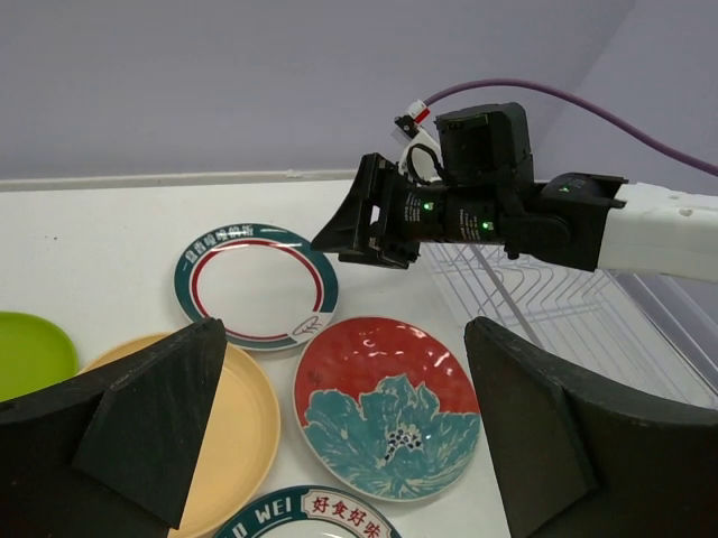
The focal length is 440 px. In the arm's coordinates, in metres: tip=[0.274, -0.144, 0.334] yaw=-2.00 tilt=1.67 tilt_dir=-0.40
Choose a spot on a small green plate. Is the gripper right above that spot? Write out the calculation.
Small green plate: at (38, 355)
Spot straight below the gripper: below the picture
Gap right in the picture: about -0.232 m
Gap up in the picture: about 0.146 m
Picture right, in the arm's axes = (cos(yaw), sin(yaw)) = (cos(-2.00), sin(-2.00)) = (-0.416, -0.909)
Picture up, in the arm's axes = (-sin(yaw), cos(yaw)) = (0.909, -0.416)
Move = gap right * picture right + gap up * picture up = -0.232 * (-0.416, -0.909) + 0.146 * (0.909, -0.416) = (0.229, 0.150) m
Target = tip + move = (0.274, -0.144) + (0.229, 0.150) = (0.503, 0.006) m
Length of the move = sqrt(0.229^2 + 0.150^2) = 0.274 m
Lined up (within 0.02 m)? 0.274 >= 0.02, so no
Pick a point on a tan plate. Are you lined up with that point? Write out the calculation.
Tan plate: at (238, 453)
Spot straight below the gripper: below the picture
Gap right in the picture: about -0.030 m
Gap up in the picture: about 0.078 m
Picture right, in the arm's axes = (cos(yaw), sin(yaw)) = (cos(-2.00), sin(-2.00)) = (-0.416, -0.909)
Picture up, in the arm's axes = (-sin(yaw), cos(yaw)) = (0.909, -0.416)
Move = gap right * picture right + gap up * picture up = -0.030 * (-0.416, -0.909) + 0.078 * (0.909, -0.416) = (0.083, -0.005) m
Target = tip + move = (0.274, -0.144) + (0.083, -0.005) = (0.357, -0.149) m
Length of the move = sqrt(0.083^2 + (-0.005)^2) = 0.083 m
Lined up (within 0.02 m)? 0.083 >= 0.02, so no
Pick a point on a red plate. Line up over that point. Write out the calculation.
Red plate: at (387, 406)
Spot straight below the gripper: below the picture
Gap right in the picture: about 0.119 m
Gap up in the picture: about 0.146 m
Picture right, in the arm's axes = (cos(yaw), sin(yaw)) = (cos(-2.00), sin(-2.00)) = (-0.416, -0.909)
Picture up, in the arm's axes = (-sin(yaw), cos(yaw)) = (0.909, -0.416)
Move = gap right * picture right + gap up * picture up = 0.119 * (-0.416, -0.909) + 0.146 * (0.909, -0.416) = (0.083, -0.169) m
Target = tip + move = (0.274, -0.144) + (0.083, -0.169) = (0.357, -0.313) m
Length of the move = sqrt(0.083^2 + (-0.169)^2) = 0.188 m
Lined up to begin with (within 0.02 m)? 0.188 >= 0.02, so no
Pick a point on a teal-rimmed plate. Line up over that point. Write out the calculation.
Teal-rimmed plate: at (252, 275)
Spot straight below the gripper: below the picture
Gap right in the picture: about -0.055 m
Gap up in the picture: about 0.305 m
Picture right, in the arm's axes = (cos(yaw), sin(yaw)) = (cos(-2.00), sin(-2.00)) = (-0.416, -0.909)
Picture up, in the arm's axes = (-sin(yaw), cos(yaw)) = (0.909, -0.416)
Move = gap right * picture right + gap up * picture up = -0.055 * (-0.416, -0.909) + 0.305 * (0.909, -0.416) = (0.300, -0.077) m
Target = tip + move = (0.274, -0.144) + (0.300, -0.077) = (0.574, -0.221) m
Length of the move = sqrt(0.300^2 + (-0.077)^2) = 0.310 m
Lined up to begin with (within 0.02 m)? 0.310 >= 0.02, so no
